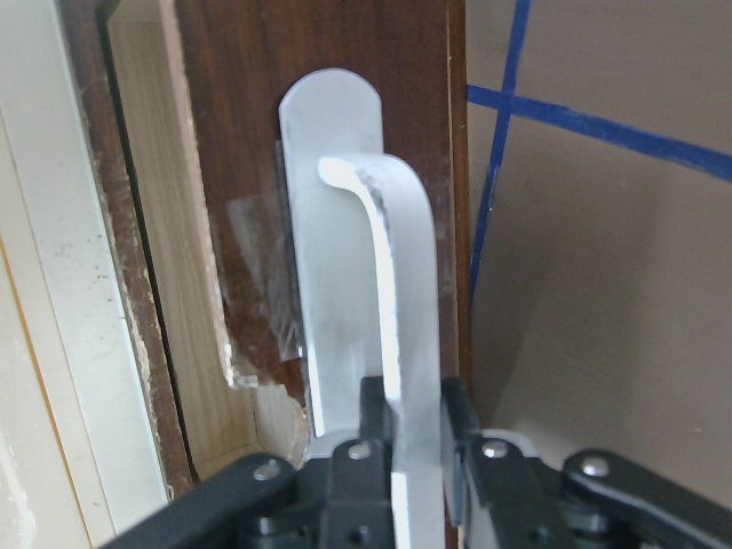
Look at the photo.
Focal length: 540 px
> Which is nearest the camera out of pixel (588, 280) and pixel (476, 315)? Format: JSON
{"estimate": "pixel (588, 280)"}
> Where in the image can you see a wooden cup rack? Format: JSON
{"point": null}
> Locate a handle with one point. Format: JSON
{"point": [389, 332]}
